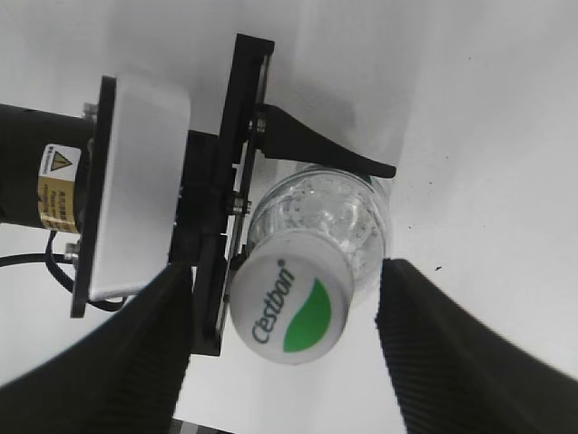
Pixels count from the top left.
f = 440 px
Q1. Determine whether pixel (455, 30) or the cap at (291, 304) is closer to the camera.
A) pixel (455, 30)
B) the cap at (291, 304)
A1. B)

Q2. Depth of pixel (93, 28) from the viewer?
A) 0.283 m
B) 0.419 m
C) 0.191 m
A2. A)

Q3. Quick one: pixel (306, 327) or pixel (222, 202), which is farther out from the camera?
A) pixel (222, 202)
B) pixel (306, 327)
A3. A)

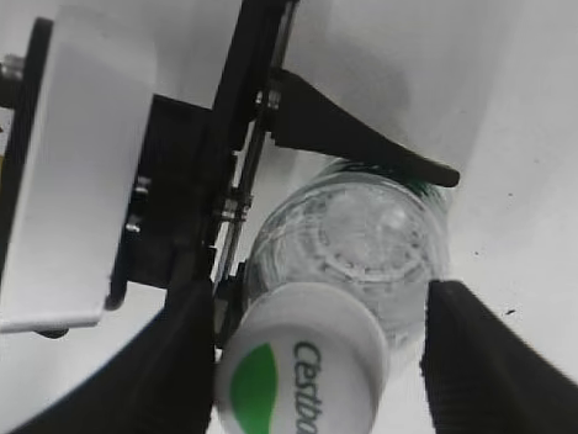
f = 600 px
Q4. Determine whether pixel (534, 242) or the cap at (314, 401) is closer to the camera.
A) the cap at (314, 401)
B) pixel (534, 242)
A4. A)

Q5. Depth of pixel (44, 418) from the viewer?
A) 0.156 m
B) 0.078 m
C) 0.315 m
A5. B)

Q6. Quick one: pixel (418, 313) or pixel (375, 107), which is farther out from the camera?
A) pixel (418, 313)
B) pixel (375, 107)
A6. B)

